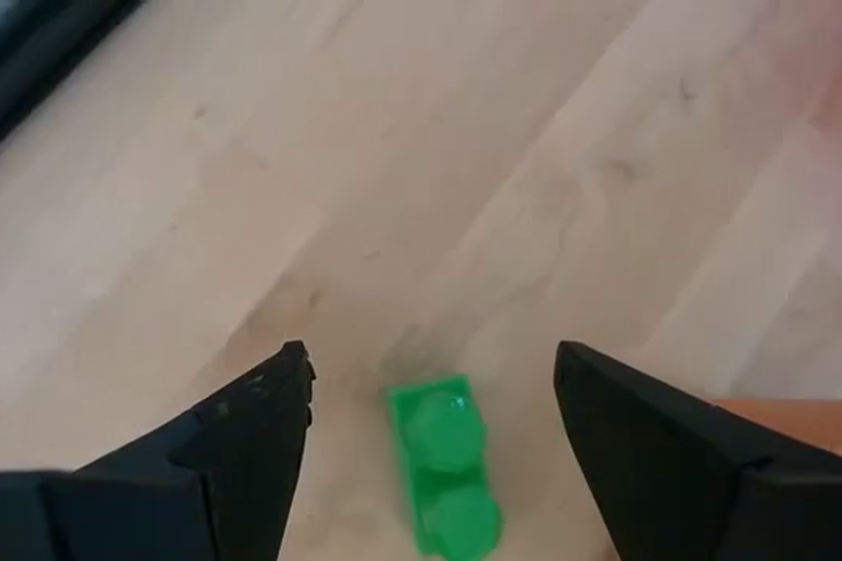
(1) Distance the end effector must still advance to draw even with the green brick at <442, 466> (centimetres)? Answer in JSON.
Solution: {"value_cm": 4.4}
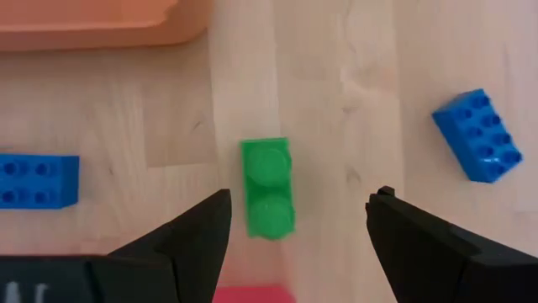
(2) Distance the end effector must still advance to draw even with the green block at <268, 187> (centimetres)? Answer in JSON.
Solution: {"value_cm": 4.5}
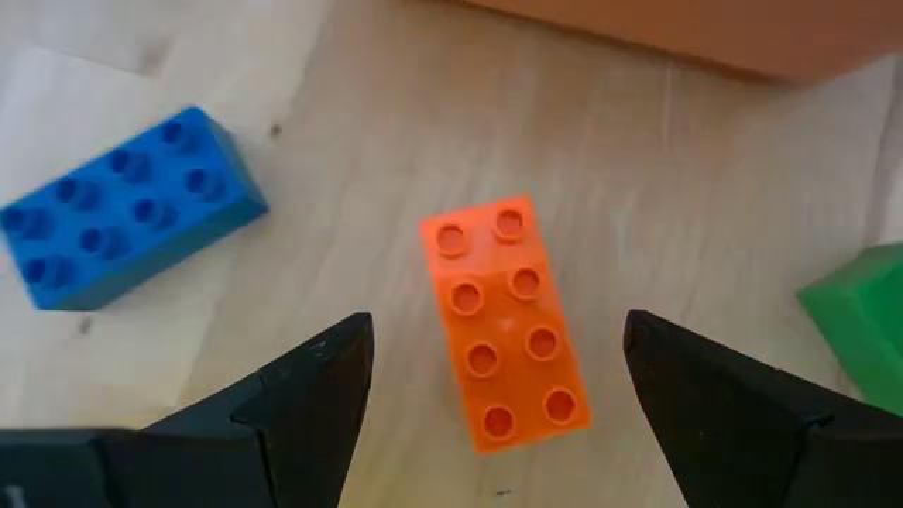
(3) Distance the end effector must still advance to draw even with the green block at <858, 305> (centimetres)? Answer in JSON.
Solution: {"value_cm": 1.4}
